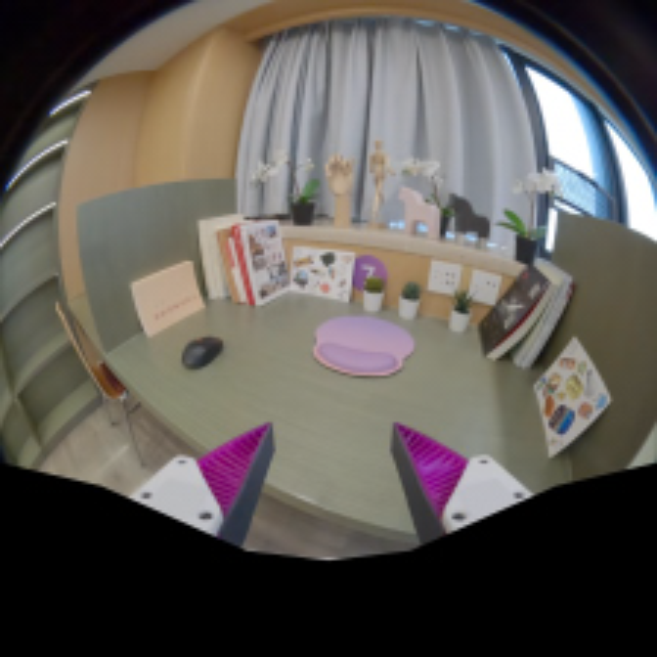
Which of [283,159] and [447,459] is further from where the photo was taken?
[283,159]

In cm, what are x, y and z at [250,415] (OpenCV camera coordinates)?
(-12.3, 13.7, 37.5)

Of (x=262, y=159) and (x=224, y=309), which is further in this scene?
(x=262, y=159)

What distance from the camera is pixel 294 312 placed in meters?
0.712

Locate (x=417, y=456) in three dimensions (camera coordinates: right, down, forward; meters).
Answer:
(0.045, 0.065, 0.113)

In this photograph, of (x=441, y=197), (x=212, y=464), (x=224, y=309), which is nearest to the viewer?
(x=212, y=464)

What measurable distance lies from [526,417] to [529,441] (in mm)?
61

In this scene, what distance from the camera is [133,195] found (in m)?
0.437

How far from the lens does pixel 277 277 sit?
791 millimetres

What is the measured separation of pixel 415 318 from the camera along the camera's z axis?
69.6 cm

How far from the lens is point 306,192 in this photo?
2.600 feet

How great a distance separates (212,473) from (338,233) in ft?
2.378

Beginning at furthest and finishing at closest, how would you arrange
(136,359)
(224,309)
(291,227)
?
(291,227) > (224,309) > (136,359)

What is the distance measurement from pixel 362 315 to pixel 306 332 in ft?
0.586

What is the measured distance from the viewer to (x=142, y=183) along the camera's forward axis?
0.992 m

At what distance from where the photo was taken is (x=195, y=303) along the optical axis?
0.701 metres

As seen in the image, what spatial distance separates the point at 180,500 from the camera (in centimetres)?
6.5

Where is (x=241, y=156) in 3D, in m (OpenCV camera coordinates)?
(-0.429, -0.841, 1.002)

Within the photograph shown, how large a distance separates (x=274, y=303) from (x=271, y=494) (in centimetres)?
56.9

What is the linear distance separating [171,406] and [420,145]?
48.53 inches

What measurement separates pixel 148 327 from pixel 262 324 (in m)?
0.324

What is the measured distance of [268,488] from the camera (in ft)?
0.907

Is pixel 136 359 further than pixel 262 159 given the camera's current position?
No
